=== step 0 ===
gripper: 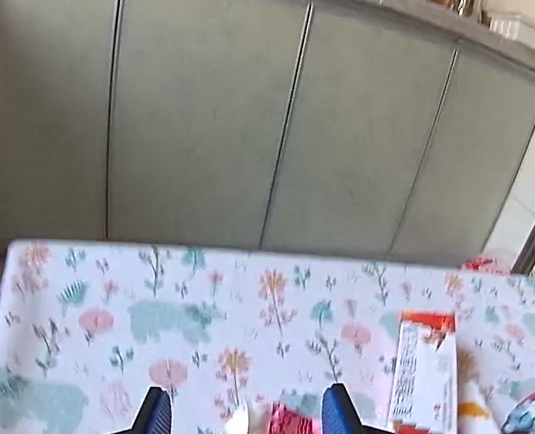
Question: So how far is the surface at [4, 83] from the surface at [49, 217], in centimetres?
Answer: approx. 34.8 centimeters

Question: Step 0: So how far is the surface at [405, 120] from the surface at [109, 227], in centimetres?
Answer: approx. 77.9 centimeters

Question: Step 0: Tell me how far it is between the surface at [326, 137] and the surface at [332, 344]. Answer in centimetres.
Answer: approx. 79.9 centimeters

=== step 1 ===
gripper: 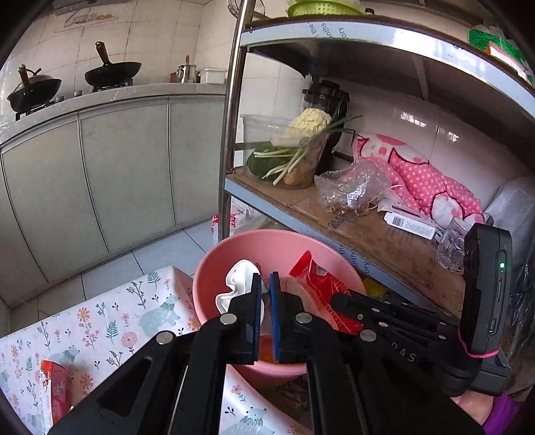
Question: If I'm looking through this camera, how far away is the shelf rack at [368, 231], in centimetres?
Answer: approx. 36.4 centimeters

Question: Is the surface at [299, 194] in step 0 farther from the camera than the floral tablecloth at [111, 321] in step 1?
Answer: yes

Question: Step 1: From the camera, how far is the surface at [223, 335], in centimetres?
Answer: approx. 6.8 centimeters

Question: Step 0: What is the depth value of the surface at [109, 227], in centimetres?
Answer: approx. 101.7 centimeters

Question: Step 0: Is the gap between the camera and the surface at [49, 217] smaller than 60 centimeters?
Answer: no

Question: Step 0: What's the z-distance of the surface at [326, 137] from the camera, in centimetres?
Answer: approx. 103.0 centimeters

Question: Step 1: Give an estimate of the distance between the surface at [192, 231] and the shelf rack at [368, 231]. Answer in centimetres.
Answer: approx. 96.4 centimeters

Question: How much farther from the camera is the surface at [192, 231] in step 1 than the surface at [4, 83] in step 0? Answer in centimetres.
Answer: 33.2 centimeters

